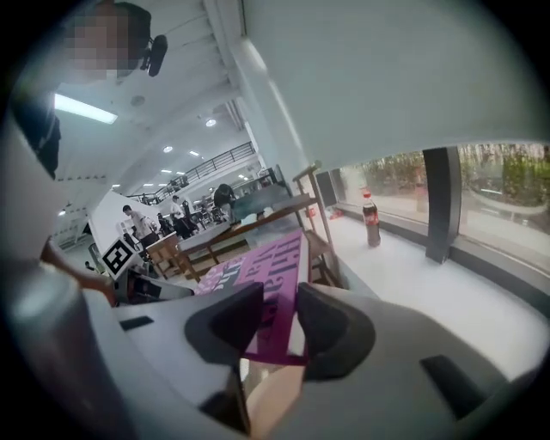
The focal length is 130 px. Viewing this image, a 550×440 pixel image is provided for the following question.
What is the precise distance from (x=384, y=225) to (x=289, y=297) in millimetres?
678

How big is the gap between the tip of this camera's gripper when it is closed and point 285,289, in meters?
0.02

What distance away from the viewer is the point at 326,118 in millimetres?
514

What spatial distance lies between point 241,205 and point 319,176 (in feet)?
2.25

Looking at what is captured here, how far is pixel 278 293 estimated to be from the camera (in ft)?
0.37

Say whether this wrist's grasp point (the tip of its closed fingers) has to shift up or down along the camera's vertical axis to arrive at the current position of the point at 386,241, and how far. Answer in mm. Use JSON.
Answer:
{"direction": "down", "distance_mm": 47}

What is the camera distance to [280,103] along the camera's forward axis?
878mm

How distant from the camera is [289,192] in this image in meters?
1.06

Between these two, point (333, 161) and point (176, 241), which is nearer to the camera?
point (333, 161)

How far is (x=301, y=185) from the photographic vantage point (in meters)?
0.71

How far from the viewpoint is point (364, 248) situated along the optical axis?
512 mm

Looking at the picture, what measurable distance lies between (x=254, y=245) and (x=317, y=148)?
35.53 inches

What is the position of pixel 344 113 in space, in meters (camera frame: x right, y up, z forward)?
(0.254, 0.415, 0.397)

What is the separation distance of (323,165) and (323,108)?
334mm

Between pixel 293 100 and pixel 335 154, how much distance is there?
53.7 cm

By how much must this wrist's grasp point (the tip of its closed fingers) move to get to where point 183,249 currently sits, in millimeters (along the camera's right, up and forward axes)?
(-394, -77, 361)

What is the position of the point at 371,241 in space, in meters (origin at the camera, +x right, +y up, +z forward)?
(0.394, -0.099, 0.485)

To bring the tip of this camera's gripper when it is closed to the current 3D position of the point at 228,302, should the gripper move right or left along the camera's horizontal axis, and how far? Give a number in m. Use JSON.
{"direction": "left", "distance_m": 0.023}

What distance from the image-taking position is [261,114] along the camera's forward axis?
3.002 ft

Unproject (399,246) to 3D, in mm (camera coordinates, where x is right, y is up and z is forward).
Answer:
(492, -113, 419)

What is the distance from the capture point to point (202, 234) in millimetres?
471

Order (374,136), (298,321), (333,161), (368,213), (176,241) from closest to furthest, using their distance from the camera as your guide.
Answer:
(298,321)
(374,136)
(368,213)
(333,161)
(176,241)

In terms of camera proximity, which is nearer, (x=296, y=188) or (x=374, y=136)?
(x=374, y=136)

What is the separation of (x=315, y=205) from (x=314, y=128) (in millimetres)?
575

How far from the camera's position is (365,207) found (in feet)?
1.51

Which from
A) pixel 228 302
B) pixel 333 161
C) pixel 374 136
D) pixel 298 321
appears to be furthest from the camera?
pixel 333 161
